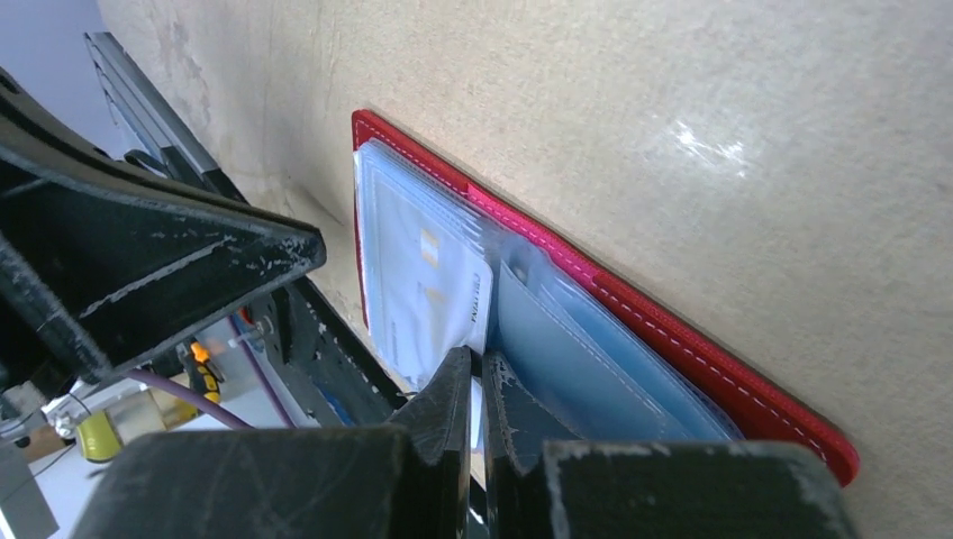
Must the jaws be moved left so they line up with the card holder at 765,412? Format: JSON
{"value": false}

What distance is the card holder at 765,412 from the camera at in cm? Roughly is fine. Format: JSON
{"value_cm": 9}

